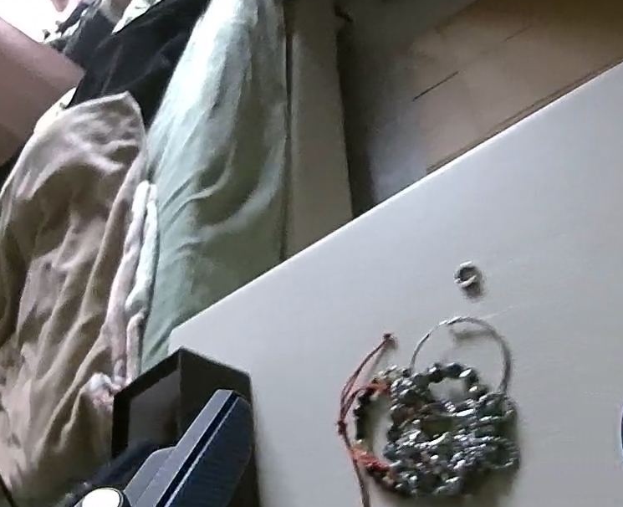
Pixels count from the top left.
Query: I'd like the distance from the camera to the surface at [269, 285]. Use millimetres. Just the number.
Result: 389
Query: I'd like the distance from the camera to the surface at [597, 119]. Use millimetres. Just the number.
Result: 236
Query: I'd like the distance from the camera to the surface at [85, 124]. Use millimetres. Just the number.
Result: 743
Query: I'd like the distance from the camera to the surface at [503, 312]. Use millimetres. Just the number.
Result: 236
